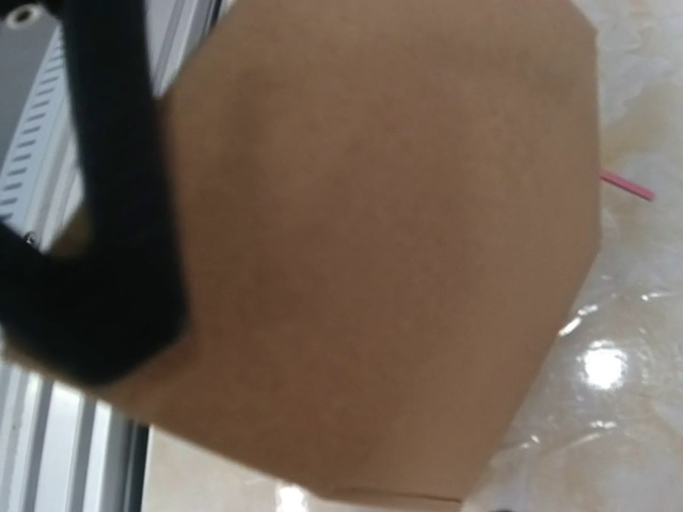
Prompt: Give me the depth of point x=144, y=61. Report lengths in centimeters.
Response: ~6.1 centimeters

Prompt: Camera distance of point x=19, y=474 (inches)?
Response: ~9.2 inches

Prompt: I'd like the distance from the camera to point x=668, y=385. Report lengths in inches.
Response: ~6.9 inches

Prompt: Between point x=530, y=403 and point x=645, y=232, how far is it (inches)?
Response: ~3.3 inches

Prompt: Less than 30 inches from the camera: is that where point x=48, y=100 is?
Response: yes

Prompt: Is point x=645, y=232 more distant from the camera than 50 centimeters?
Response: no

